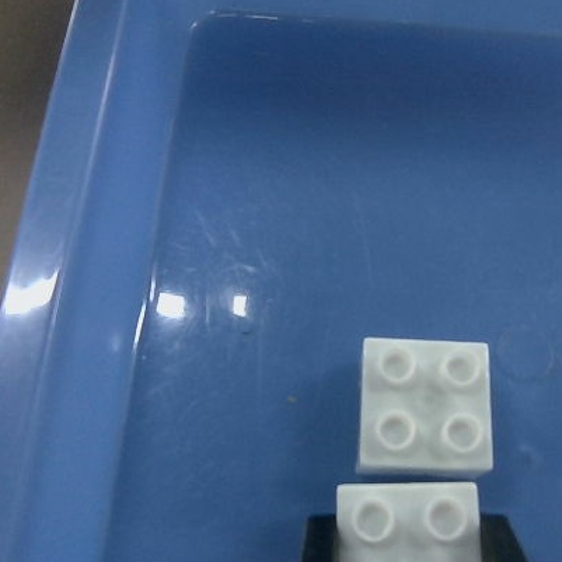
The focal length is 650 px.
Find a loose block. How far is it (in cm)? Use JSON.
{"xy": [425, 407], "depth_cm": 15.6}
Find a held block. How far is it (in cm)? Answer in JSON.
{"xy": [407, 559], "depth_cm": 13.8}
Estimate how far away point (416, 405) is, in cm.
15.6
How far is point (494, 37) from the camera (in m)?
0.220
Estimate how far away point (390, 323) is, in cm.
18.4
